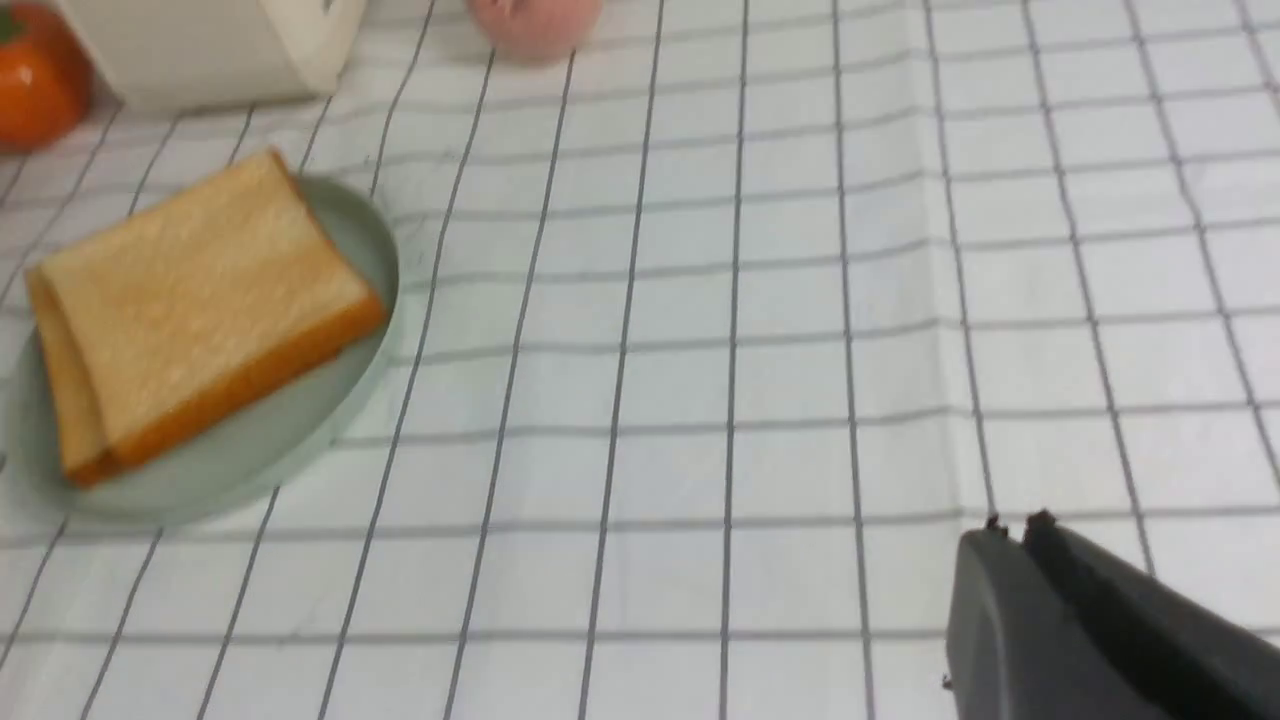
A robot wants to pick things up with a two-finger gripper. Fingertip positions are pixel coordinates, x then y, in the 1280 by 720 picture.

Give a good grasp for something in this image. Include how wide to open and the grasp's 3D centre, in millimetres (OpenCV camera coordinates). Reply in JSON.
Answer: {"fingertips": [[307, 429], [340, 467]], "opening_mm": 28, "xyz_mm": [-140, 30, 379]}

